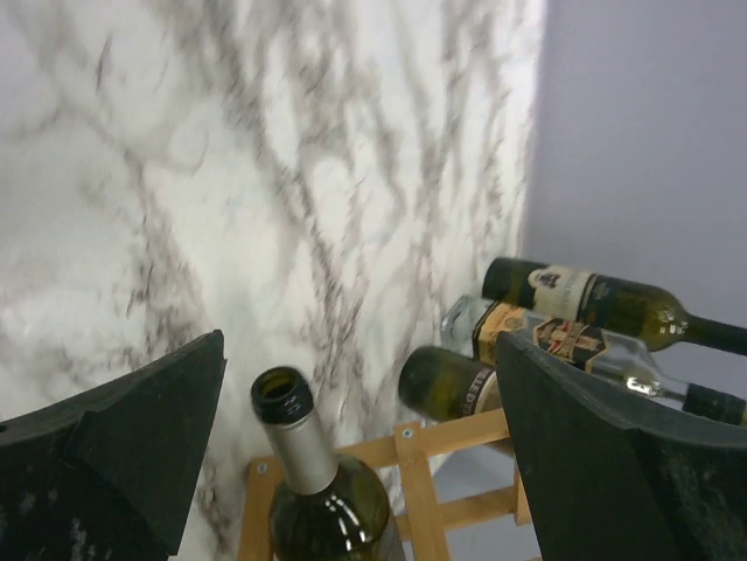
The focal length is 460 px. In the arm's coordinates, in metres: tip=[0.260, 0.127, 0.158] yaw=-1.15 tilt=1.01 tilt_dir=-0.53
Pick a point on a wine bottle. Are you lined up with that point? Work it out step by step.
Wine bottle: pixel (326, 497)
Spot straight below the gripper: (142, 264)
Offset right in the picture: about 0.030 m
Offset up in the picture: about -0.123 m
Picture right, in the arm's axes = (cos(yaw), sin(yaw)) = (cos(-1.15), sin(-1.15)) = (0.408, -0.913)
Picture up, in the arm's axes = (-sin(yaw), cos(yaw)) = (0.913, 0.408)
Move = offset right * picture right + offset up * picture up = 0.030 * (0.408, -0.913) + (-0.123) * (0.913, 0.408) = (-0.100, -0.078) m
Goal = tip + move = (0.260, 0.127) + (-0.100, -0.078) = (0.160, 0.049) m
Length of the move = sqrt((-0.100)^2 + (-0.078)^2) = 0.127 m
Lined up (within 0.02 m)? 0.127 >= 0.02, so no
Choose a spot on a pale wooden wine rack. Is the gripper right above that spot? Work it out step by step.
Pale wooden wine rack: pixel (449, 435)
Spot straight below the gripper: (142, 264)
Offset right in the picture: about 0.143 m
Offset up in the picture: about -0.148 m
Picture right, in the arm's axes = (cos(yaw), sin(yaw)) = (cos(-1.15), sin(-1.15)) = (0.408, -0.913)
Picture up, in the arm's axes = (-sin(yaw), cos(yaw)) = (0.913, 0.408)
Move = offset right * picture right + offset up * picture up = 0.143 * (0.408, -0.913) + (-0.148) * (0.913, 0.408) = (-0.077, -0.191) m
Goal = tip + move = (0.260, 0.127) + (-0.077, -0.191) = (0.183, -0.064) m
Length of the move = sqrt((-0.077)^2 + (-0.191)^2) = 0.206 m
Lined up (within 0.02 m)? 0.206 >= 0.02, so no
